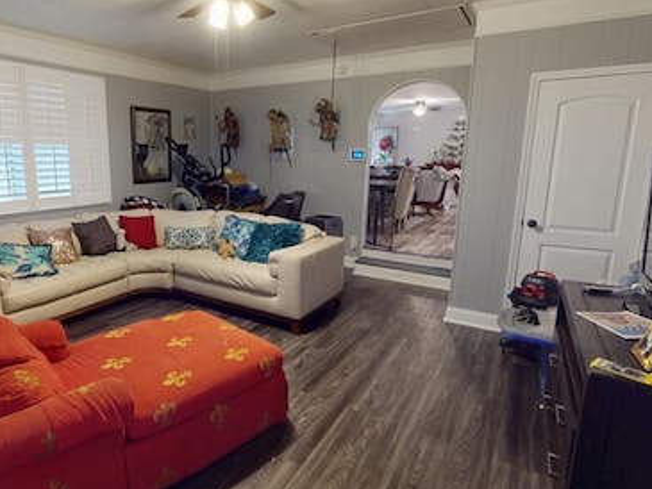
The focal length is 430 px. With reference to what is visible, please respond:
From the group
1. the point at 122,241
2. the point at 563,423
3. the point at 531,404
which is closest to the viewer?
the point at 563,423

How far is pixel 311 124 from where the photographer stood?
217 inches

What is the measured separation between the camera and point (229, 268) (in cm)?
361

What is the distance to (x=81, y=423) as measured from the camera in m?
1.36

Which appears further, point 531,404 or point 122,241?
point 122,241

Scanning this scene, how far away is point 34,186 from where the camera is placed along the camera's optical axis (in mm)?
3688

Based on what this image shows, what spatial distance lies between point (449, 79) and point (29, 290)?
455cm

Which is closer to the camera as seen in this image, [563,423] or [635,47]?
[563,423]

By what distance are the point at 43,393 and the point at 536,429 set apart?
2.41 meters

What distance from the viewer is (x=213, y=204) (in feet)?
18.3

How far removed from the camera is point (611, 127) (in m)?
3.38

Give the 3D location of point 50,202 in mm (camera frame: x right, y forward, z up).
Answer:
(-2831, 3871, 432)

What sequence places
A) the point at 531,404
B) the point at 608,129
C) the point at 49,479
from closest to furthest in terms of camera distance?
1. the point at 49,479
2. the point at 531,404
3. the point at 608,129

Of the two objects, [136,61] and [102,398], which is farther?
[136,61]

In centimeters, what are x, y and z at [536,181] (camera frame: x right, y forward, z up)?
(151, 359, 49)

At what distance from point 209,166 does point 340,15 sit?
3.15 metres

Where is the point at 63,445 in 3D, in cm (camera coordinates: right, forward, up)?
(-90, 132, -69)

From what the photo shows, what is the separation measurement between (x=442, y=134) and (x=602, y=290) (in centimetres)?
964

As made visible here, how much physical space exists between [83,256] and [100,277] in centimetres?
53

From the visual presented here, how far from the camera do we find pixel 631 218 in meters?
3.42

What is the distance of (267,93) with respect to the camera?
5.64m

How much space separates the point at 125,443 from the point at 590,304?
216cm

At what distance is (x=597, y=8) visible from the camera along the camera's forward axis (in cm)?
326
